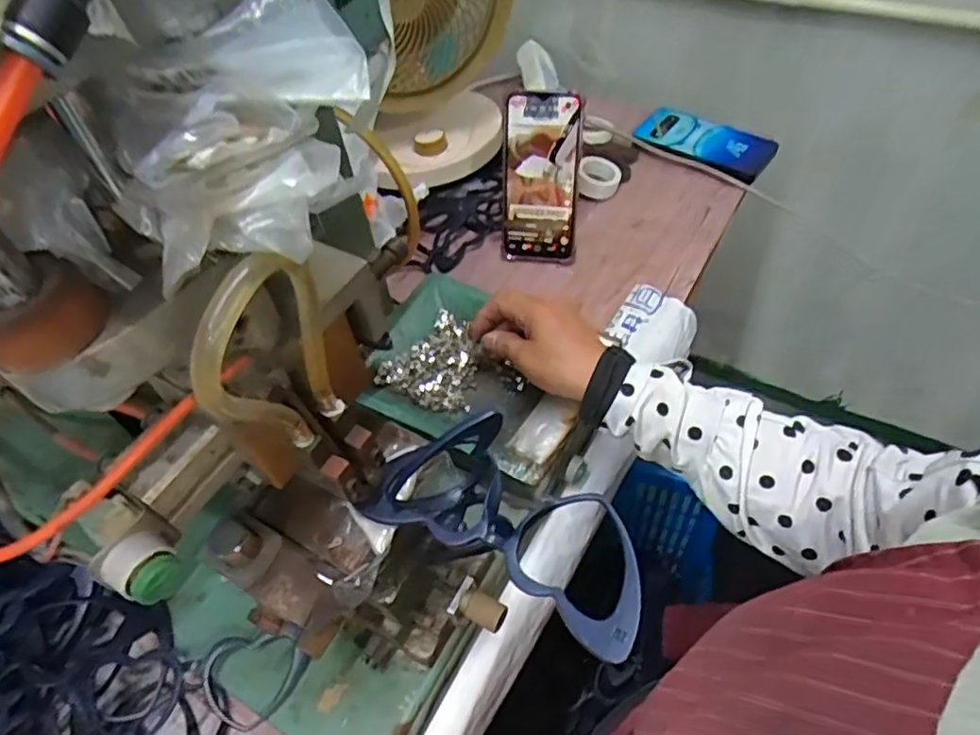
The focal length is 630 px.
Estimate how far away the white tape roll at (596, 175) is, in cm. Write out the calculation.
Endpoints: (599, 156), (599, 201)
Physical span ~ 5.2 cm
Apparent span = 201 - 156 = 45 px
Depth = focal length * physical span / apparent span = 630 * 5.2 / 45 = 72.8 cm
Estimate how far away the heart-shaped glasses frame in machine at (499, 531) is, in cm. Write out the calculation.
Endpoints: (385, 466), (640, 620)
Physical span ~ 14.3 cm
Apparent span = sqrt((640 - 385)**2 + (620 - 466)**2) = 298 px
Depth = focal length * physical span / apparent span = 630 * 14.3 / 298 = 30.2 cm
